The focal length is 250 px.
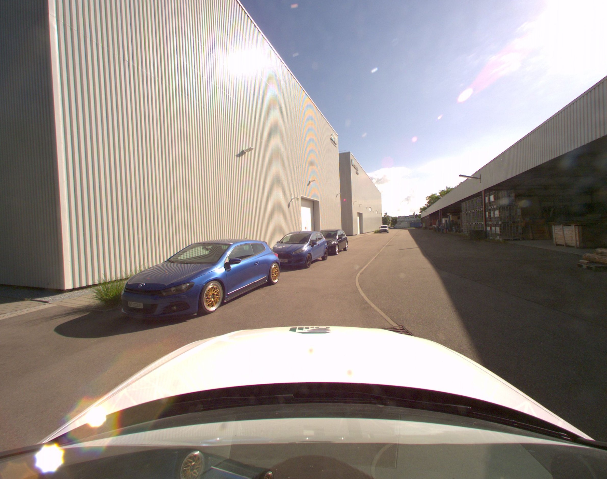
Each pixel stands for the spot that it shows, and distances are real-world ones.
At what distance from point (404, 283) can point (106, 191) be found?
909cm

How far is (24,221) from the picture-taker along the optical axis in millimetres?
7278

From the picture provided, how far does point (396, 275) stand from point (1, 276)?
12.5 metres

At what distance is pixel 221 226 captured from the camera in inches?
481

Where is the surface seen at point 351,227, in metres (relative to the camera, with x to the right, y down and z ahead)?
(8.35, -2.11, 42.80)

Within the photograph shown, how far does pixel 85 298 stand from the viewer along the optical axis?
6.30 m

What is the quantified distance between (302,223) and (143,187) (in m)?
15.8

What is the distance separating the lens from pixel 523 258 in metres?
9.07

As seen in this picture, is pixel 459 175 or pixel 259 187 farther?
pixel 459 175

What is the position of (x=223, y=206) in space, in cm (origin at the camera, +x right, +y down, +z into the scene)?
(-399, -162, 1234)

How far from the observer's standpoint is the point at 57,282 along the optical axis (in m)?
6.79

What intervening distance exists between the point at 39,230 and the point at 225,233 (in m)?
6.44

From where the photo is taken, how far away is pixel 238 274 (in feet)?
18.5

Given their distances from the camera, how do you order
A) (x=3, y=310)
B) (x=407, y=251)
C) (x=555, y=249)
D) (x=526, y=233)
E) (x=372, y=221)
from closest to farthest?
1. (x=3, y=310)
2. (x=555, y=249)
3. (x=407, y=251)
4. (x=526, y=233)
5. (x=372, y=221)

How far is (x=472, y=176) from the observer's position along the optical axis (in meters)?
20.0

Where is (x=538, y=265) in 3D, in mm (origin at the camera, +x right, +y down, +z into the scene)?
(7059, 775, 7360)

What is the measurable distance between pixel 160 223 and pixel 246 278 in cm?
527

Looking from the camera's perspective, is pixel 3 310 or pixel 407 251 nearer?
pixel 3 310

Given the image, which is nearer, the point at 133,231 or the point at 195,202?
the point at 133,231

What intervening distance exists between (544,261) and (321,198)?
2043 cm

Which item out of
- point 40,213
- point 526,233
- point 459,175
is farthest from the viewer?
point 459,175

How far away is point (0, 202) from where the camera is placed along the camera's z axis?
782 cm

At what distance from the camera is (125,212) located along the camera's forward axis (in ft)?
26.2
